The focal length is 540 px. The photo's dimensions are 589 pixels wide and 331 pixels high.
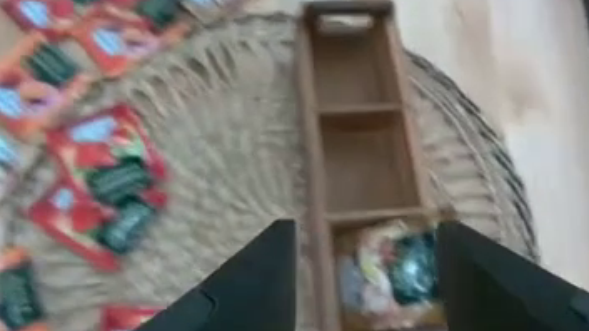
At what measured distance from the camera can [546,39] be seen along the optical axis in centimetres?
47.7

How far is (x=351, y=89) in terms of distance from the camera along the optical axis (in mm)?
426

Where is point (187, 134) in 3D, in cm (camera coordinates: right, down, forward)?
(-8.1, -2.4, 41.8)

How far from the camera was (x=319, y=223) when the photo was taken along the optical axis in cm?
34.5

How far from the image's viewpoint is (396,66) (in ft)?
1.288

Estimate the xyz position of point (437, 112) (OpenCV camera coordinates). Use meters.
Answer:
(0.118, -0.043, 0.438)

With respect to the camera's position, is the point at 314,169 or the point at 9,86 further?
the point at 9,86

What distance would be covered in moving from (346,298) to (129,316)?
14.2 cm

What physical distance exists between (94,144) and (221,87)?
0.105 meters

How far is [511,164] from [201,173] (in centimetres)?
24.4

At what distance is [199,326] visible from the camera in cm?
6.5

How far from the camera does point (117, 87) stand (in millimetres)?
430

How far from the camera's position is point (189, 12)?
18.20 inches

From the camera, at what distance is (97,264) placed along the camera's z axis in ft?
1.222

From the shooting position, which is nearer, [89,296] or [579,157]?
[89,296]

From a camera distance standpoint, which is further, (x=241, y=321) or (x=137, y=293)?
(x=137, y=293)

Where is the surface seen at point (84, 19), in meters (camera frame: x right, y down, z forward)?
(-0.175, -0.122, 0.451)

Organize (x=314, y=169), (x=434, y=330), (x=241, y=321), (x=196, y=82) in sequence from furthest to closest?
(x=196, y=82), (x=314, y=169), (x=434, y=330), (x=241, y=321)

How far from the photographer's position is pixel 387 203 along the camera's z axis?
1.293 ft

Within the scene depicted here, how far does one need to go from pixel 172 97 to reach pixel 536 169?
0.970ft

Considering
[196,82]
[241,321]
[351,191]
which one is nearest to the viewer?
[241,321]

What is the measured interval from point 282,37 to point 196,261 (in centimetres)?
20.0

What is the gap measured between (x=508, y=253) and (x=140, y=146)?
0.354 m
